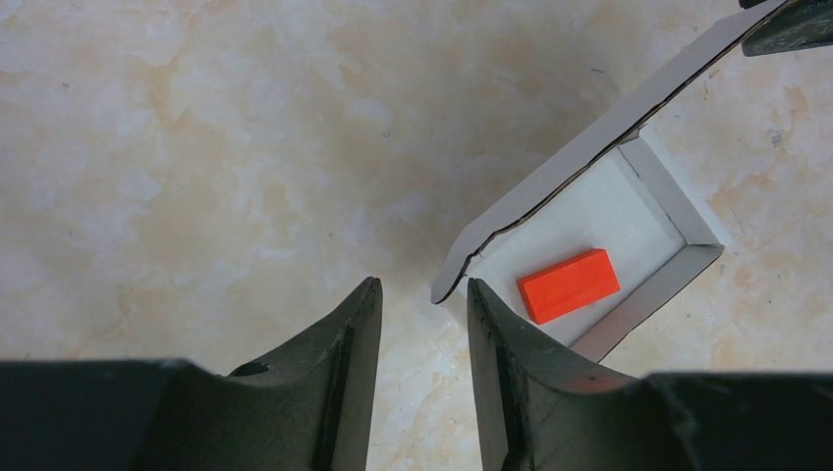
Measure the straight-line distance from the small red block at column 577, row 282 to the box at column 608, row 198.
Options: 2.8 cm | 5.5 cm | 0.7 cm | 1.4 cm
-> 5.5 cm
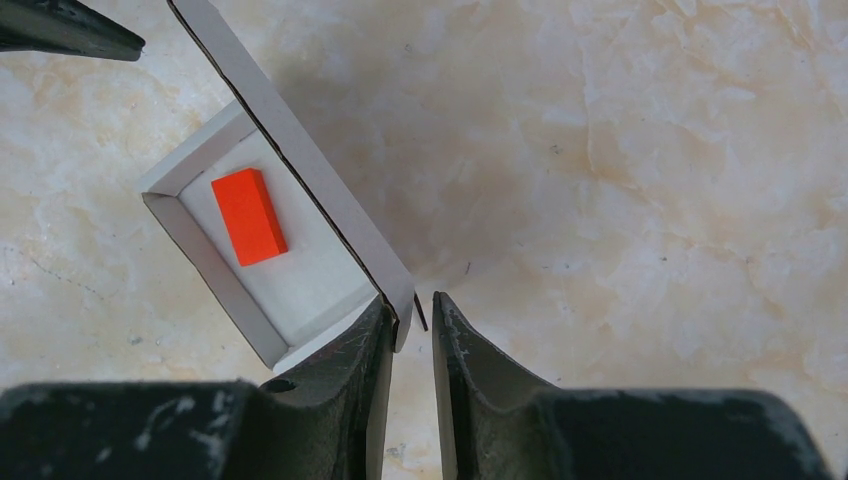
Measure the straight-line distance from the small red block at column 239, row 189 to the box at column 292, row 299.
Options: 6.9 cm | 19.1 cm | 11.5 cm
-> 6.9 cm
